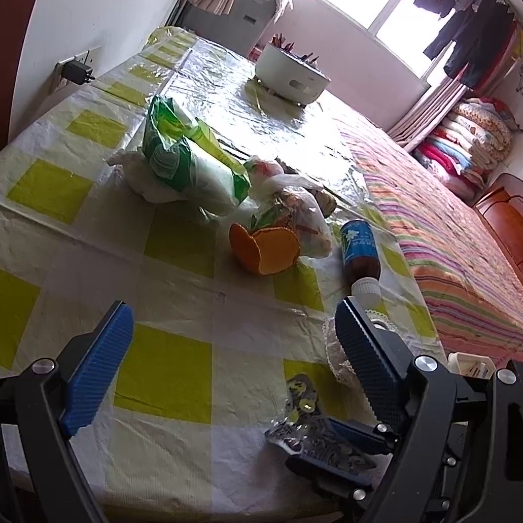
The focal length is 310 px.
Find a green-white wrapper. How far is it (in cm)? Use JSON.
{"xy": [183, 158], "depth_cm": 21.1}
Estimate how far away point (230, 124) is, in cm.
48.5
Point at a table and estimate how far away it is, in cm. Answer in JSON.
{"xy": [31, 280], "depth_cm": 15.4}
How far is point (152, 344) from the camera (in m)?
0.171
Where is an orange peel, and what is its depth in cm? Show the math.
Pixel: (264, 247)
Opposite edges: (230, 248), (300, 253)
Size in pixels = √((300 − 230)² + (253 − 248)²) = 70 px
True size ≈ 6.0 cm
Distance from the camera = focal length × true size ÷ size in pixels = 310 × 6.0 ÷ 70 = 26.6 cm
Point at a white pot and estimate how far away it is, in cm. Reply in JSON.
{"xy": [290, 75], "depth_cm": 76.4}
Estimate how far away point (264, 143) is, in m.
0.500
